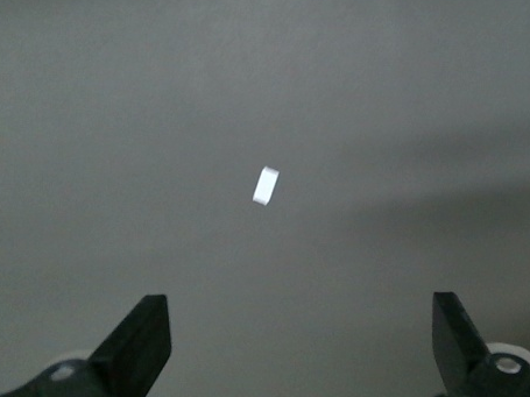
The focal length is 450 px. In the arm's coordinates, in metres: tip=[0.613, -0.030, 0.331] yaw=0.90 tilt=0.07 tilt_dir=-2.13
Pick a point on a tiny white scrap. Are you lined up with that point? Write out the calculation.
Tiny white scrap: pixel (266, 185)
Where the gripper would land: (339, 147)
Offset right in the image ≈ -0.081 m
Offset up in the image ≈ -0.043 m
Image right, in the arm's axes = (cos(yaw), sin(yaw)) = (cos(0.90), sin(0.90)) = (0.622, 0.783)
Image up, in the arm's axes = (-sin(yaw), cos(yaw)) = (-0.783, 0.622)
Move = offset right × image right + offset up × image up = -0.081 × (0.622, 0.783) + (-0.043) × (-0.783, 0.622) = (-0.017, -0.090) m
New position = tip + move = (0.613, -0.030) + (-0.017, -0.090) = (0.596, -0.120) m
Length of the move = √((-0.017)² + (-0.090)²) = 0.092 m
Lined up (within 0.02 m)? 0.092 ≥ 0.02, so no
